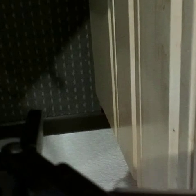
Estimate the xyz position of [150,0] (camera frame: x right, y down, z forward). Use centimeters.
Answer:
(5.3, -9.9, 30.9)

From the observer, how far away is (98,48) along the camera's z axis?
2.384ft

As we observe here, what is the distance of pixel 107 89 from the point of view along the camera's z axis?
64.9 centimetres

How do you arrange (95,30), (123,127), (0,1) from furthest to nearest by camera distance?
1. (0,1)
2. (95,30)
3. (123,127)

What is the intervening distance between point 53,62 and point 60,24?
11.9 cm

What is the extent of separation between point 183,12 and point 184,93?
6.5cm

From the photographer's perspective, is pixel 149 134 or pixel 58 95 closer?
pixel 149 134

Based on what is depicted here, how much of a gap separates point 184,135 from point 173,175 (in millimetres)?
63

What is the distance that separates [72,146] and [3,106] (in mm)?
262

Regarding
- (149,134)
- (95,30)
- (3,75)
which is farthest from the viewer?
(3,75)

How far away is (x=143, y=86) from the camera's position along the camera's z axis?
37.4 cm

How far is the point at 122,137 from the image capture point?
55.3 cm

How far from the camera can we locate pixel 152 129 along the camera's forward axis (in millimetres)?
359

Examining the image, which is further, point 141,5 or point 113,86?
point 113,86

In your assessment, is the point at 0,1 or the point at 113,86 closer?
the point at 113,86

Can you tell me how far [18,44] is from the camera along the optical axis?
877mm

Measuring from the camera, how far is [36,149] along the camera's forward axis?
12.4 cm

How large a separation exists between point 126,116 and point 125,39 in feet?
0.422

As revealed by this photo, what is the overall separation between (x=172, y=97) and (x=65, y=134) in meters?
0.692

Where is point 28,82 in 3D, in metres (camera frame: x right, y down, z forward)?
(-0.217, -0.049, 0.925)

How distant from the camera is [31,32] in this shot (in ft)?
2.856

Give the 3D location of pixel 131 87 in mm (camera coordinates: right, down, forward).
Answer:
(48, -16, 436)

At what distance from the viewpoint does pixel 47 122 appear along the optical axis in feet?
3.166
